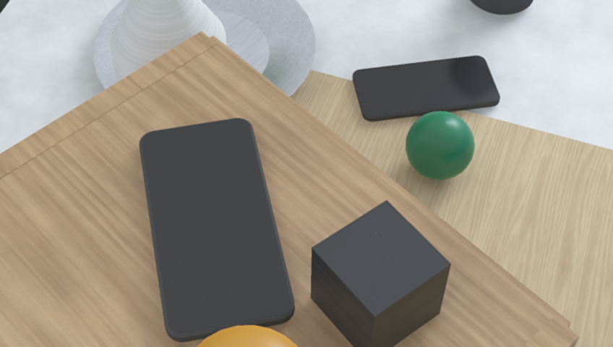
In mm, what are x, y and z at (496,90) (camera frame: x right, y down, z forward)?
(199, -87, 1009)

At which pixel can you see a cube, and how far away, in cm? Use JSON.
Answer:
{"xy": [378, 278], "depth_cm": 47.2}

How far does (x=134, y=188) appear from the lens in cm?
56.7

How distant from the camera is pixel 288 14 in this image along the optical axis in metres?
1.069

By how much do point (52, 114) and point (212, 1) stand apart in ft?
0.746

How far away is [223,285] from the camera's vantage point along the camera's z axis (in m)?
0.517

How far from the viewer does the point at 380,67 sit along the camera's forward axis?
1.028m

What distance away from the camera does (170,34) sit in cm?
69.3

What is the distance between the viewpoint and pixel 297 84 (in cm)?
99.8

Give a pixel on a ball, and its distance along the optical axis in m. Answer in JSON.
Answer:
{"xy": [439, 145], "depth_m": 0.897}

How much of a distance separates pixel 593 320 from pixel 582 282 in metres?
0.040

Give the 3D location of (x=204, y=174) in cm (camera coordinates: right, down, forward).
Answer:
(-6.0, 0.1, 56.3)

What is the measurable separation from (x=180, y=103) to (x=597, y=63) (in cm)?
59.5

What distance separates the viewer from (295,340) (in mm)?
506

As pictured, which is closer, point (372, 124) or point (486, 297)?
point (486, 297)

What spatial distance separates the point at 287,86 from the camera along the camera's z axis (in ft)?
3.281

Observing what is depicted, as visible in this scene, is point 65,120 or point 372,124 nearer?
point 65,120

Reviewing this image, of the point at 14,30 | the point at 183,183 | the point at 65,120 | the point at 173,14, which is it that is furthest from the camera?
the point at 14,30
